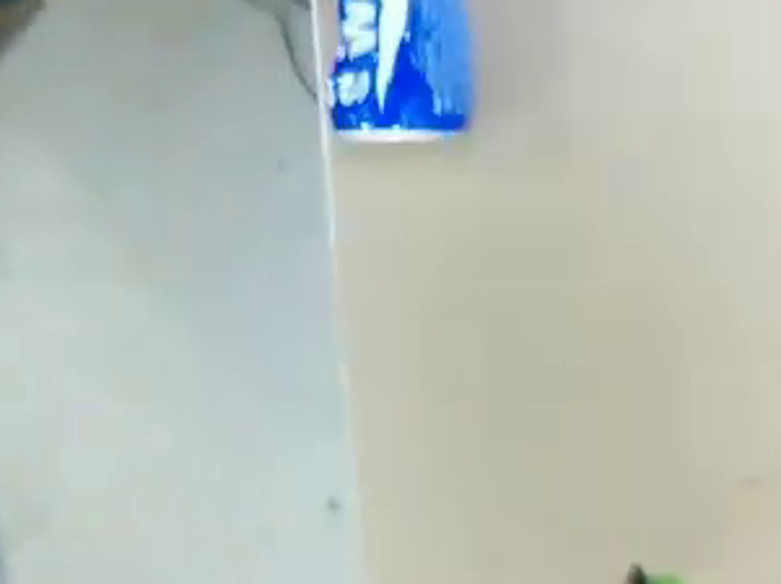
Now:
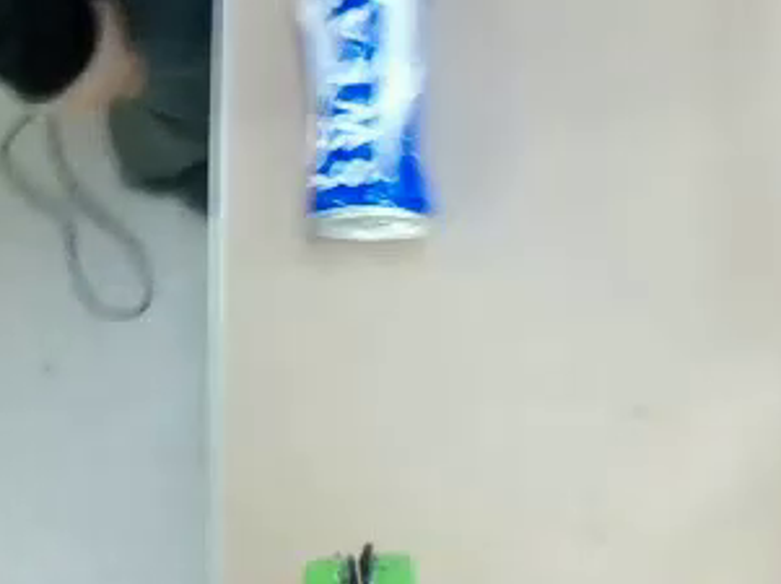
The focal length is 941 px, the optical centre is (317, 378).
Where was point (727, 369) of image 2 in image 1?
out of view
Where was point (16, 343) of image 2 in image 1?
[242, 133]
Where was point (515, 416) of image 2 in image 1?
[660, 355]
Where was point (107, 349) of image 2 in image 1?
hidden
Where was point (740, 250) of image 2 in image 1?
out of view
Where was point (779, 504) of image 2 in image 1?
out of view
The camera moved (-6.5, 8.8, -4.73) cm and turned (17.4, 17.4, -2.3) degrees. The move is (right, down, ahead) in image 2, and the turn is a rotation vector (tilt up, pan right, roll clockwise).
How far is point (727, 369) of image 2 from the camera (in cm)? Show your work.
In image 1: out of view, so can't triangulate
Depth ≈ 40.3 cm
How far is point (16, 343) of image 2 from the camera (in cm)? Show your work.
In image 1: (242, 133)
Lens distortion: too large to triangulate
Depth ≈ 133.5 cm
